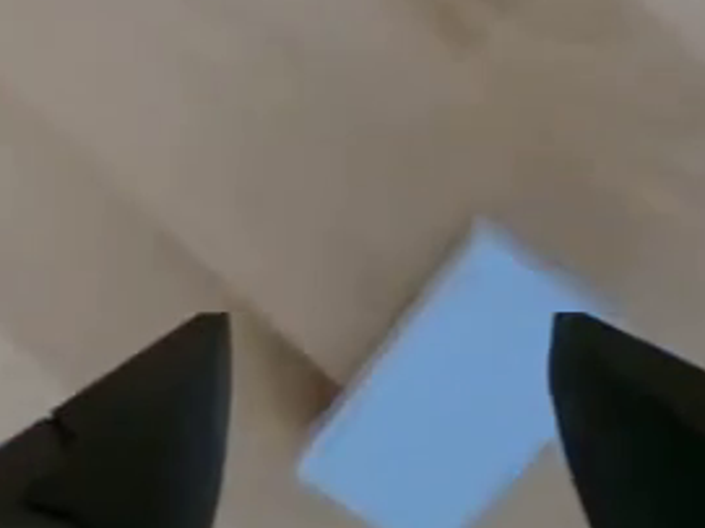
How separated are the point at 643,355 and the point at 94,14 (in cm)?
12.1

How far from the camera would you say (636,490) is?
0.287 ft

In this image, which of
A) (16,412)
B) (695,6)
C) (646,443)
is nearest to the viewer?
(646,443)

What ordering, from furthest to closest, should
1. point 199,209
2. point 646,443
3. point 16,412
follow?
point 16,412 > point 199,209 > point 646,443

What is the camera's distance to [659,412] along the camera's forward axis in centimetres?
8.2

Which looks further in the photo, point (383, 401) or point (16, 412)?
point (16, 412)

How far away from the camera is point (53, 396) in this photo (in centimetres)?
19.3

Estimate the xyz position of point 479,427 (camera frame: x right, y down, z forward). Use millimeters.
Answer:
(23, 30, 158)

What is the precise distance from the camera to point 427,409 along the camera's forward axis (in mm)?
159

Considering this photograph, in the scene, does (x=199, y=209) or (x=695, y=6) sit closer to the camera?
(x=695, y=6)

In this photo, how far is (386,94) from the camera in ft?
0.51

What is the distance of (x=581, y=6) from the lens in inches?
5.67

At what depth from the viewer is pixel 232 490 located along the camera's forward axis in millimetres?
192

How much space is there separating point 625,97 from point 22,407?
0.484ft

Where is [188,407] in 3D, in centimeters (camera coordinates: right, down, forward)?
(-1.6, 1.4, 8.3)

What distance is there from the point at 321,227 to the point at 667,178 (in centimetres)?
6.4

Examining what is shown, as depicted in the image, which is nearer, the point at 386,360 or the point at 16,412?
the point at 386,360

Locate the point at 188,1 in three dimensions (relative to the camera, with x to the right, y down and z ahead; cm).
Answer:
(-3.1, -5.0, 15.6)

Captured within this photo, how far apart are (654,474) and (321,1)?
0.10 meters

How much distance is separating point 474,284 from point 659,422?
7.2 cm

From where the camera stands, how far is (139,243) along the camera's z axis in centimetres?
17.5

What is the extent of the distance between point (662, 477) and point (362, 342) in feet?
0.31

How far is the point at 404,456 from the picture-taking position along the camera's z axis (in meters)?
0.16
